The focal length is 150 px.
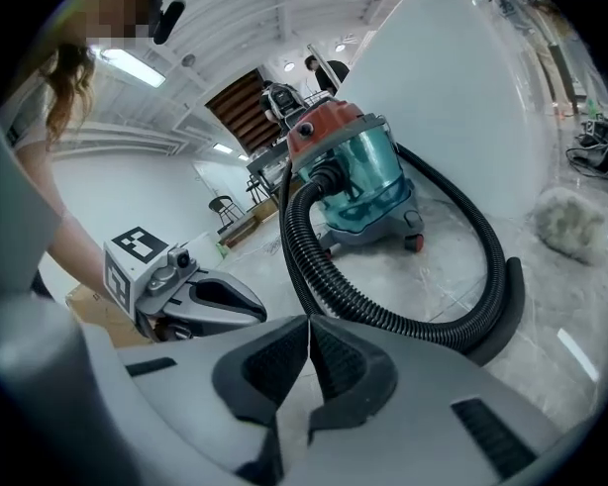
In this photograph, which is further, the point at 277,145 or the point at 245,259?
the point at 277,145

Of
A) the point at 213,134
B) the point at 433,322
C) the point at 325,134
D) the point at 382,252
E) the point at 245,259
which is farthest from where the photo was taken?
the point at 213,134

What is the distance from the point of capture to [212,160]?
4.212 meters

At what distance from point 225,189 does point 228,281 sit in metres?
5.042

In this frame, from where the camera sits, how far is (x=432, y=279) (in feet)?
0.821

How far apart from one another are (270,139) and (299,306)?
4.662 metres

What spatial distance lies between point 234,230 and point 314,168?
2.669m

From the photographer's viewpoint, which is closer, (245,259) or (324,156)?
(324,156)

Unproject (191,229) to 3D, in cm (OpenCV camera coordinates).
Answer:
(-202.9, -24.7, 235.6)

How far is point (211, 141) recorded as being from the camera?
3364 millimetres

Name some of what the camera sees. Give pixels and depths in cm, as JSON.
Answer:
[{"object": "hose", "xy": [337, 282], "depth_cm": 15.1}]

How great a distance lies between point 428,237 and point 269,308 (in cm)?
55.8

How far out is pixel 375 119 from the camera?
278 millimetres

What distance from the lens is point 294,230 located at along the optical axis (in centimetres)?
19.7

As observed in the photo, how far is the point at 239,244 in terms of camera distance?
7.224 feet

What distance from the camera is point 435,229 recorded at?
0.339 m

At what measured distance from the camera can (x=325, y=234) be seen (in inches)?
18.74

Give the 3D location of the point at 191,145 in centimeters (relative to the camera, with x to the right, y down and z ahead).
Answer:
(-288.7, -246.0, 292.4)
